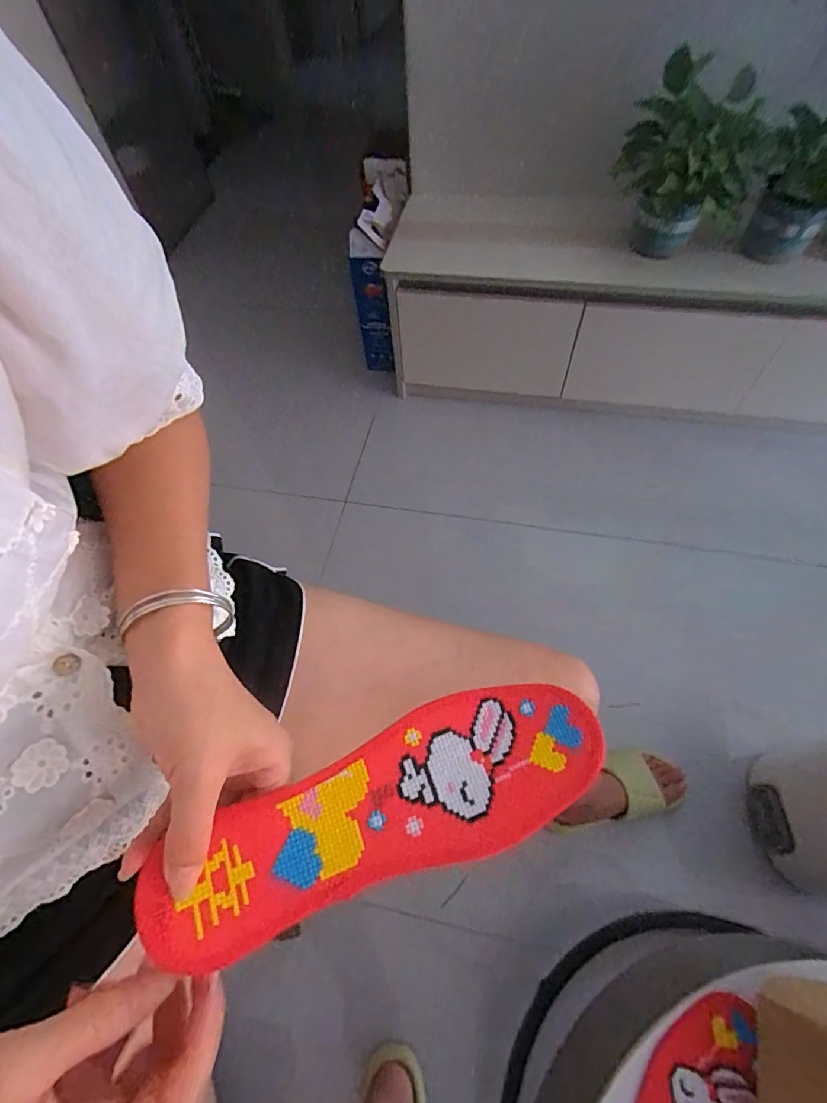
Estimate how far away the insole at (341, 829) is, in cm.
25.3
